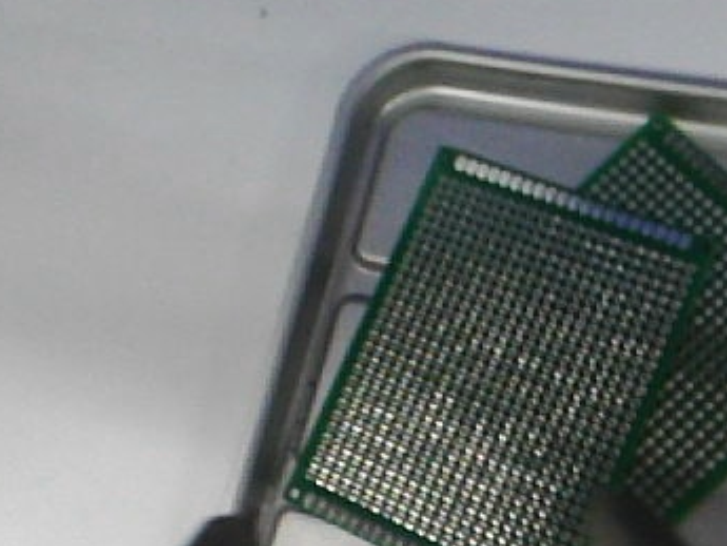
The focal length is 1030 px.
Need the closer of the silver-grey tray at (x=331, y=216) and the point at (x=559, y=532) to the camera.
the point at (x=559, y=532)
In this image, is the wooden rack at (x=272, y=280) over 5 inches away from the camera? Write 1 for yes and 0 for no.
wooden rack not visible
